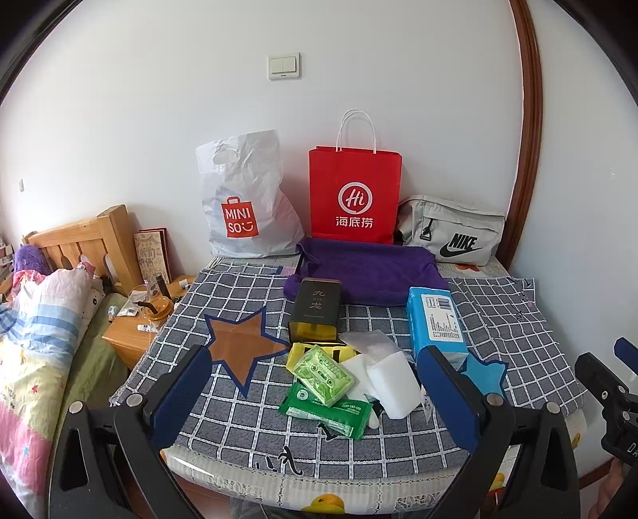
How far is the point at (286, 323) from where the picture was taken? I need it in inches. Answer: around 17.7 in
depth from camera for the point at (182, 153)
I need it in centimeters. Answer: around 63.3 cm
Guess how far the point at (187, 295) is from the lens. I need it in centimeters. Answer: around 50.6 cm
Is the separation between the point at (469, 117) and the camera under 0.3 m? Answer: no
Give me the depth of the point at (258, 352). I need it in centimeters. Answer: around 40.0 cm
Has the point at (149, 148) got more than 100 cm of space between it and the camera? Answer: no
